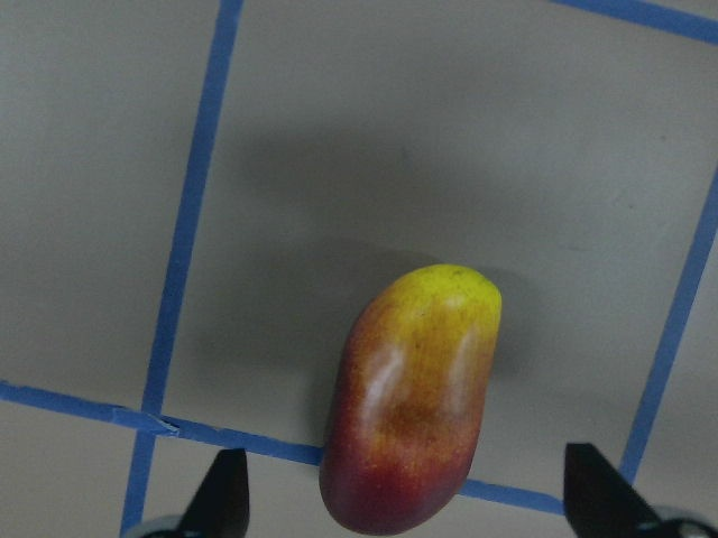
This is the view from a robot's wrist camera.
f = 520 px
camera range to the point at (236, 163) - 8.6 in.
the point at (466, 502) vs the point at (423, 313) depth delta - 2.2 in.
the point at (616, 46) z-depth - 8.4 in.
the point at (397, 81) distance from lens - 8.4 in.
